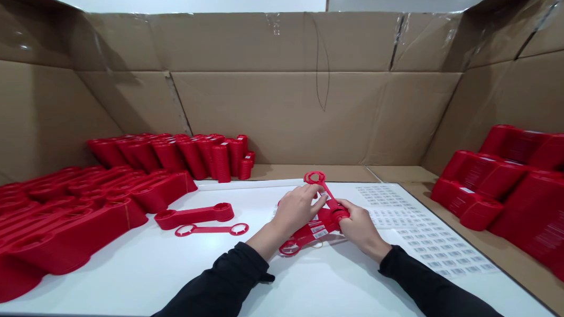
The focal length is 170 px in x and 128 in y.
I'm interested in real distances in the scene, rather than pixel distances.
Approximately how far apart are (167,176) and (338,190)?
490 mm

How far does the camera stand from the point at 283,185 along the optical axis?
22.05 inches

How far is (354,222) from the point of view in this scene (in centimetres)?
26.4

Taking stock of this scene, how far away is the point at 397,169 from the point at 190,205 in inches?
45.96

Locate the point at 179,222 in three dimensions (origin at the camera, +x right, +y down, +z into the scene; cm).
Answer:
(-22.0, 18.6, 38.5)

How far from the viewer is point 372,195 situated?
18.43 inches

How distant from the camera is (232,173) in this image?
0.631m

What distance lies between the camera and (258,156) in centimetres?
74.2

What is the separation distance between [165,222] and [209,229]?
0.092 metres

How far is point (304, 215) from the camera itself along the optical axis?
288 millimetres

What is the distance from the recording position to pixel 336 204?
1.057 ft

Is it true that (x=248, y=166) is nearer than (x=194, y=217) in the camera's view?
No

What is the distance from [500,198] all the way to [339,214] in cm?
34.8

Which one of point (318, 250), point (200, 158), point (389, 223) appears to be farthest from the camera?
point (200, 158)

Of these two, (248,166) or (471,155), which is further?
(248,166)

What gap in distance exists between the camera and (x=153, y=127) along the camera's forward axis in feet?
2.475

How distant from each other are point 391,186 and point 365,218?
0.331m

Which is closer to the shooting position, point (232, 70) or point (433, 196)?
point (433, 196)

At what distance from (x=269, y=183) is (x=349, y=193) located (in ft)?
0.863

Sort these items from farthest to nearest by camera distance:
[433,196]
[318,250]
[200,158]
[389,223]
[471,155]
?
[200,158] > [433,196] > [471,155] > [389,223] > [318,250]

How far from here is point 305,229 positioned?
30.7 cm

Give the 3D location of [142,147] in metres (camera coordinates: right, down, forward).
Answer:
(-0.432, -0.042, 0.589)

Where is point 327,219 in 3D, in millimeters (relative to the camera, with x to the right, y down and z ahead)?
(85, 150, 298)
